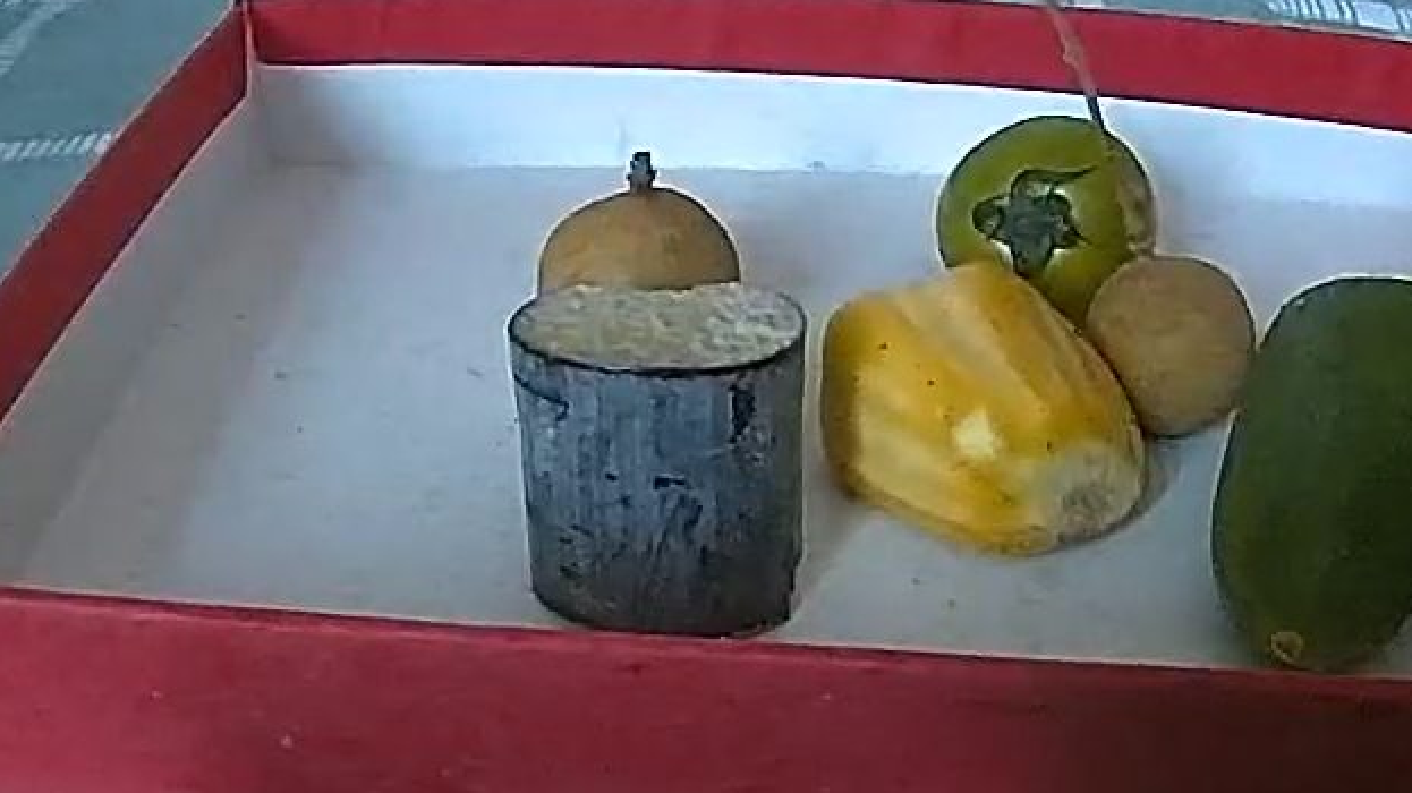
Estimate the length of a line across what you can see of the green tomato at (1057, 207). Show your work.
Actual size ~ 3.3 cm
Edges: (956, 163), (1153, 250)
Size in pixels = sqrt((1153 - 956)**2 + (250 - 163)**2) = 215 px
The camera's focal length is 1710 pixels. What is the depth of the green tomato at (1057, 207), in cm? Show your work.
Distance from the camera = focal length * actual size / size in pixels = 1710 * 3.3 / 215 = 26.2 cm
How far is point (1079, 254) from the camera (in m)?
0.241
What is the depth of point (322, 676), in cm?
16.1
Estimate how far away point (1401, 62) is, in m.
0.294
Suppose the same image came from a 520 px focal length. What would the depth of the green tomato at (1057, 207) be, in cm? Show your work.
Distance from the camera = focal length * actual size / size in pixels = 520 * 3.3 / 215 = 8.0 cm
